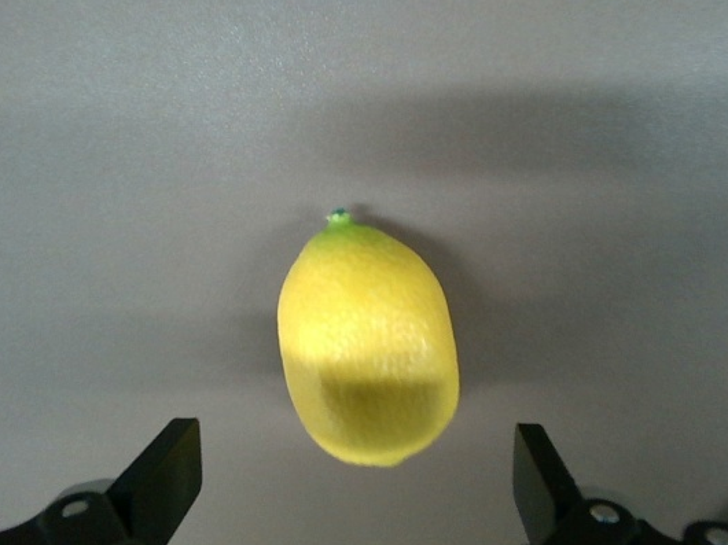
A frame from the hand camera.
distance from fingertips to the lemon @ (364, 323)?
39 millimetres

